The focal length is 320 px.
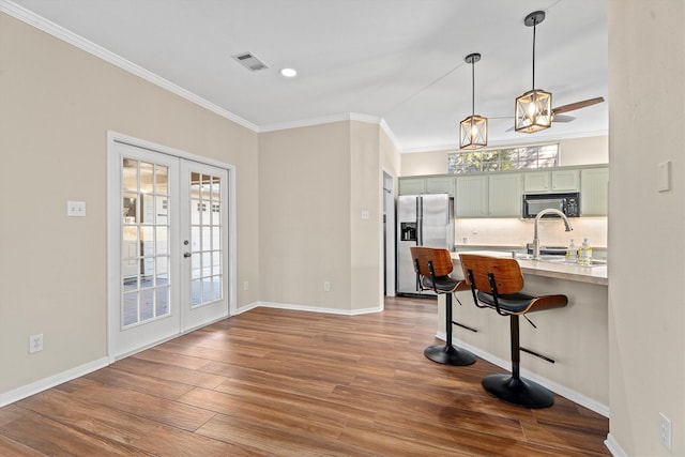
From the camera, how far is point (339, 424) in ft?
6.34

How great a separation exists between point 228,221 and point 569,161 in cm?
574

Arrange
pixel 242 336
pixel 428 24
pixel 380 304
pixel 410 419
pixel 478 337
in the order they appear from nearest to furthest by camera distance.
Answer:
pixel 410 419, pixel 428 24, pixel 478 337, pixel 242 336, pixel 380 304

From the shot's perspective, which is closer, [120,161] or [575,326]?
[575,326]

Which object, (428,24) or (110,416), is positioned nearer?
(110,416)

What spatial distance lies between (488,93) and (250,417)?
13.4 ft

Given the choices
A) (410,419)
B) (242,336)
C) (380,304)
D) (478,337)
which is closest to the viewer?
(410,419)

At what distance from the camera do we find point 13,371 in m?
2.21

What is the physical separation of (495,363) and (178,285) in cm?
336

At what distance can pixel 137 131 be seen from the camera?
3.09 meters

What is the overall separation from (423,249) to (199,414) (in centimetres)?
217

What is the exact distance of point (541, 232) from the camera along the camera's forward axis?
5.47 m

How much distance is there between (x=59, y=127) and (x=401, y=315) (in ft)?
13.4

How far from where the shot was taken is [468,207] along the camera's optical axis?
5.71m

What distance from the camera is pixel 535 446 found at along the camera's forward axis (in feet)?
5.61

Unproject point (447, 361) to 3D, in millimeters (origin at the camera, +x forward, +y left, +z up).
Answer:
(2777, -928, -1169)

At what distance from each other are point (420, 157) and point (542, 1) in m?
4.14

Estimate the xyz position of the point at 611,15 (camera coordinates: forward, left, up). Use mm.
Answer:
(1687, -1439, 1139)

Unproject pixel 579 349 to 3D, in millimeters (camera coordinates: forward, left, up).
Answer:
(2111, -1587, -810)

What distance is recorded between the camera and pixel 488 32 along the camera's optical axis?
259cm

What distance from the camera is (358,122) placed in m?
4.48

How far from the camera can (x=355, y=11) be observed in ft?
7.60
